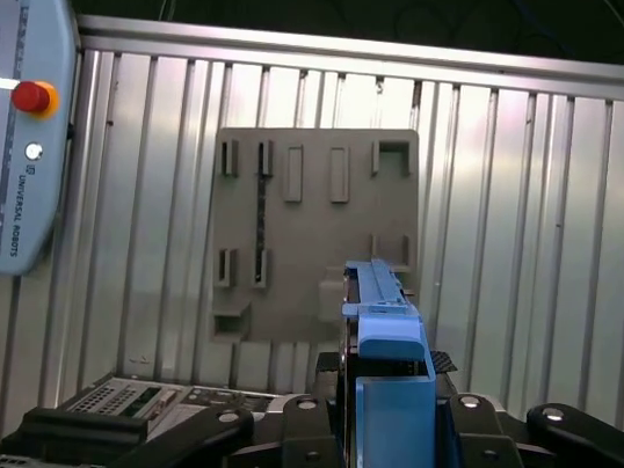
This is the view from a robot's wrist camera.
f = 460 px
Q1. Hey, can you tell me if the grey fixture plate at (x=312, y=226) is narrower than 30cm? Write 1 for yes and 0 for no.
A1. 1

Q2. Judging by the photo, is the disk more to the left or more to the right than the teach pendant?
A2. right

Q3. What is the depth of the grey fixture plate at (x=312, y=226) relative to the disk, as seen from the camera: farther or closer?
A3. farther

Q4. When the grey fixture plate at (x=312, y=226) is moved to the teach pendant, does it go right or left in the photo?
A4. left

Q5. Which is it for the teach pendant to reach the disk: farther from the camera, or closer to it?
A5. closer

Q6. Toward the disk, does the grey fixture plate at (x=312, y=226) need to move up or down in the image?
A6. down

